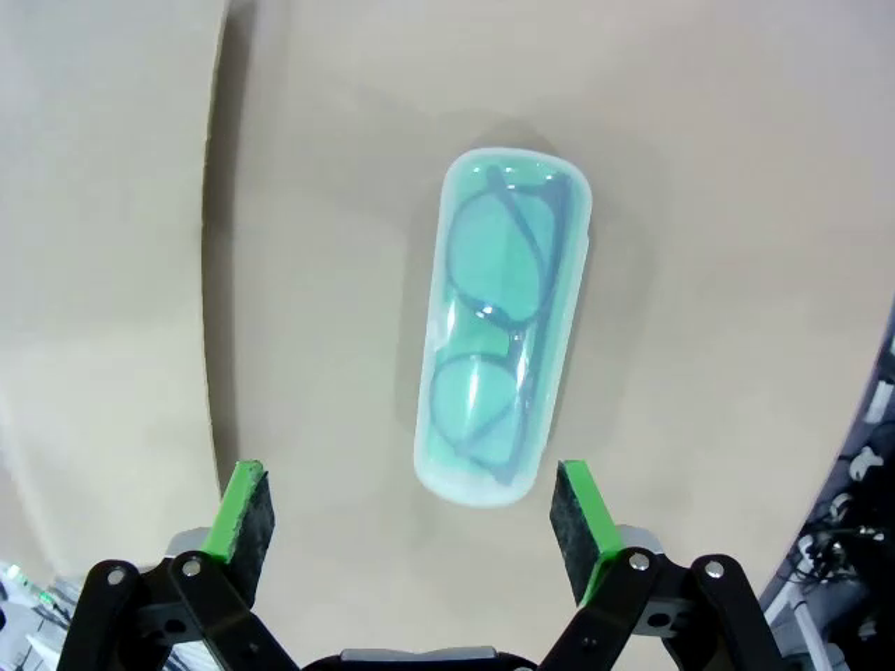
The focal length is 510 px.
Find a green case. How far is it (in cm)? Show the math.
Location: (504, 326)
Opposite edges: (426, 319), (569, 336)
Size in pixels = √((569 - 426)² + (336 - 319)²) = 144 px
Actual size ≈ 6.3 cm
Depth = focal length × actual size / size in pixels = 510 × 6.3 / 144 = 22.3 cm
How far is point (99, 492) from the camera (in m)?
0.231
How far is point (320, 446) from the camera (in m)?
0.274
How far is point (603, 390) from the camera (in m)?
0.236
